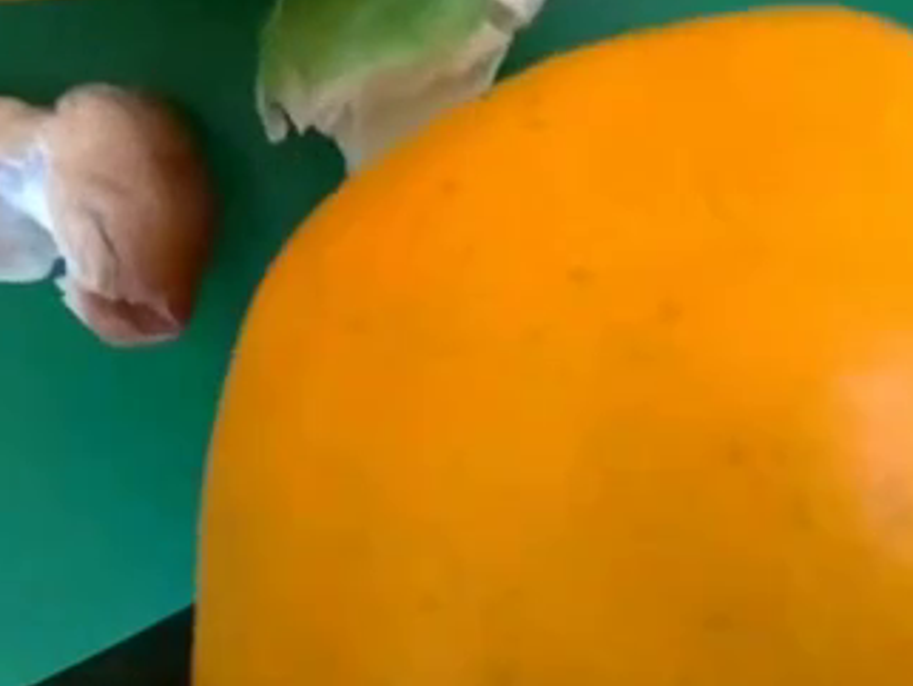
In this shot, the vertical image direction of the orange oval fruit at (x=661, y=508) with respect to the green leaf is down.
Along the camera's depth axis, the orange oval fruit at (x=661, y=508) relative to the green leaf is closer.
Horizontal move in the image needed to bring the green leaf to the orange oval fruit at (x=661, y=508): right.
